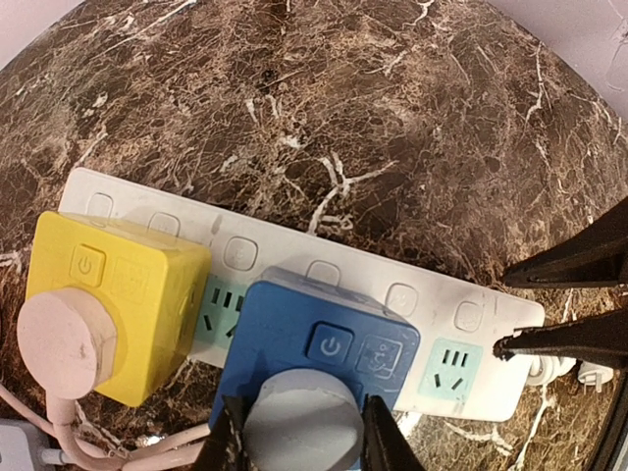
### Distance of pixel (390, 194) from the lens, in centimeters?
Approximately 22.9 cm

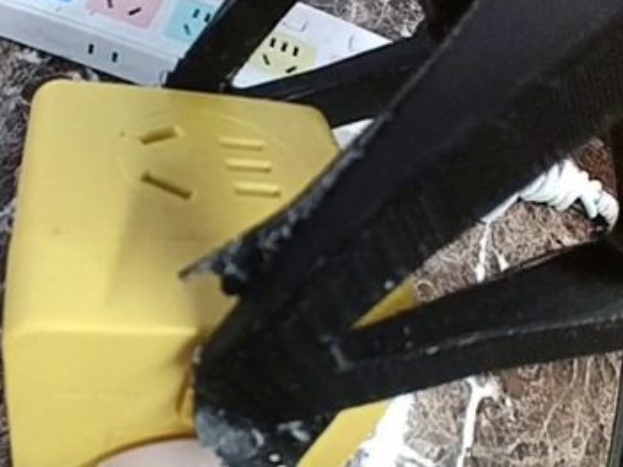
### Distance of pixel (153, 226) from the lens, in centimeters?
Approximately 8.3 cm

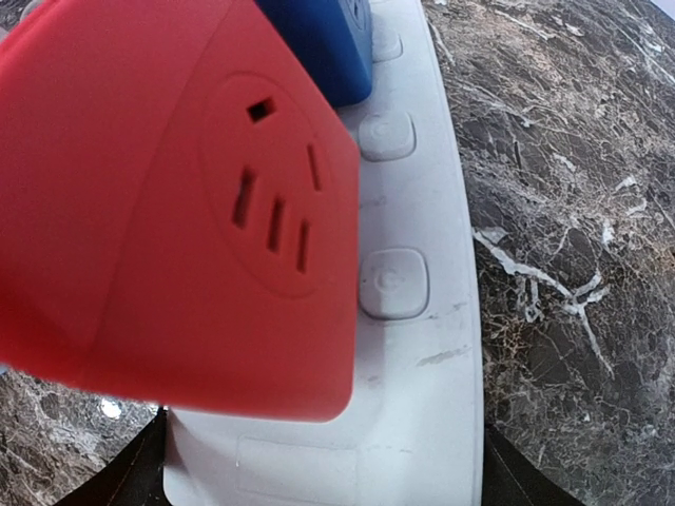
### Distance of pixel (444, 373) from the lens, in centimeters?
Approximately 6.7 cm

